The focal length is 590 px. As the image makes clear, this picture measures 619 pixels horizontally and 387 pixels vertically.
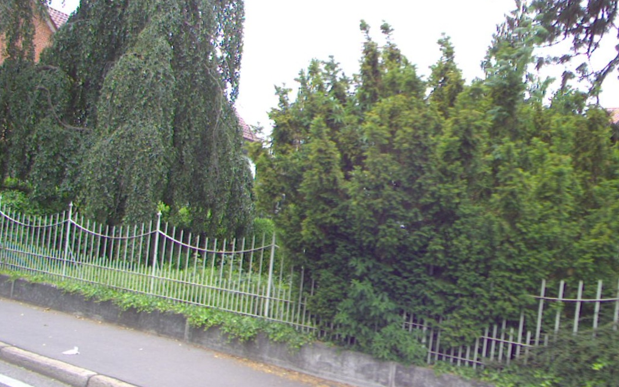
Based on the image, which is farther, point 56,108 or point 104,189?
point 56,108

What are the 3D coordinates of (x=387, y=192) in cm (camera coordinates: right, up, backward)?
(76, 1, -567)

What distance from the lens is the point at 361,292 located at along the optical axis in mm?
6170

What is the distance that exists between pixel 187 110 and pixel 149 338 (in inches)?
301

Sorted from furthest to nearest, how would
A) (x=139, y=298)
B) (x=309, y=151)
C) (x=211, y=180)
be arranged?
(x=211, y=180)
(x=139, y=298)
(x=309, y=151)

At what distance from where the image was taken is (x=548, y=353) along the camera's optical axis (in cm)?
522

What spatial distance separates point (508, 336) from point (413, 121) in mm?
2240

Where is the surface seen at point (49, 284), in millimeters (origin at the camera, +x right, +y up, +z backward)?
(-4262, -1478, -10222)

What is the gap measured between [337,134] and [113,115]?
7.64 meters

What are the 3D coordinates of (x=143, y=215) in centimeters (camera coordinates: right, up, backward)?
(-327, -47, -1230)

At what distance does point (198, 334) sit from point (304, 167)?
274 cm

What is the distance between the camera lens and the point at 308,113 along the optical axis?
23.7 feet

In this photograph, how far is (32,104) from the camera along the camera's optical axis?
54.0 feet

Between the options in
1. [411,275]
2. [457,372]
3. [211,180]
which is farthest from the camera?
[211,180]

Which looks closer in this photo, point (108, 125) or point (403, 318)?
point (403, 318)

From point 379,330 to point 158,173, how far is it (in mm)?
7409

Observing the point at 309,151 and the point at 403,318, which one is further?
the point at 309,151

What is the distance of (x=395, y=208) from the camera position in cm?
567

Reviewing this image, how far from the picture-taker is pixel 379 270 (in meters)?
6.29

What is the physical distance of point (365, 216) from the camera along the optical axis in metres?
5.85

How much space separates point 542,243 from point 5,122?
1783 centimetres

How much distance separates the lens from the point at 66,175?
15.4 meters

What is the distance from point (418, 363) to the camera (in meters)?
5.98
